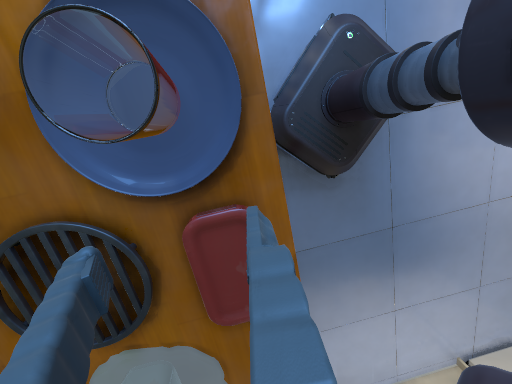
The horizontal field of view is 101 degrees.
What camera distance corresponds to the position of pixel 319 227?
3.763 feet

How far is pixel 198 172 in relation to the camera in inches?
9.36

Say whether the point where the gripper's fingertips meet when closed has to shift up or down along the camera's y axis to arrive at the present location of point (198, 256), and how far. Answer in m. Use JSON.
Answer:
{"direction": "down", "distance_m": 0.050}

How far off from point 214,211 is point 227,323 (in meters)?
0.16

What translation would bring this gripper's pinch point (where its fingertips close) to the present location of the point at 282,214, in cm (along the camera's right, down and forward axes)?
(4.1, 0.0, 9.0)

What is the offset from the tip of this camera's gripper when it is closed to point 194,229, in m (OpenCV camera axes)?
(-0.068, 0.015, 0.063)

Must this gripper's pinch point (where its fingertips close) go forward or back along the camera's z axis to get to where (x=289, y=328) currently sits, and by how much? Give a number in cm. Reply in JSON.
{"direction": "back", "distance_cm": 12.3}

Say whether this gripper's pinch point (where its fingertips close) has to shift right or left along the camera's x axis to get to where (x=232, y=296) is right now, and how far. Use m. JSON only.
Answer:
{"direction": "left", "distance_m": 0.026}

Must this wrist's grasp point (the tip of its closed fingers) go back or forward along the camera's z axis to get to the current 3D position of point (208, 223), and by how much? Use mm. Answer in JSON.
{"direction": "forward", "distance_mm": 63}

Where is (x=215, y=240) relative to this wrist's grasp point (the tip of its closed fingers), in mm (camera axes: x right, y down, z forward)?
(-45, 30, 75)

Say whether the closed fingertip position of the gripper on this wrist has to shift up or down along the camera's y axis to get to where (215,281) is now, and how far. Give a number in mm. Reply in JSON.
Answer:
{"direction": "down", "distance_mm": 88}

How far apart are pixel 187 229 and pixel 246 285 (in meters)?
0.11

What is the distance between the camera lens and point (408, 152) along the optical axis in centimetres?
109.6

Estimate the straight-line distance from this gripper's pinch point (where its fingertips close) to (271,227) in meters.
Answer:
0.03

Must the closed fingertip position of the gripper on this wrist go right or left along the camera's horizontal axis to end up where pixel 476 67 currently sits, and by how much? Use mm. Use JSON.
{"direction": "right", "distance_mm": 271}

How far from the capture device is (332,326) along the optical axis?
4.401 feet

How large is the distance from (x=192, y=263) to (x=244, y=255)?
6.6 centimetres

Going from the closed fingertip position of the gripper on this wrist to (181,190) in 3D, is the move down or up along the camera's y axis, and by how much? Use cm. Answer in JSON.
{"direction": "up", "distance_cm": 3.2}

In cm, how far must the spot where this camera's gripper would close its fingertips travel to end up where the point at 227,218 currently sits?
7.1

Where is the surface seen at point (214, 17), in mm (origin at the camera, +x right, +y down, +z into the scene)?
(-42, -177, 216)
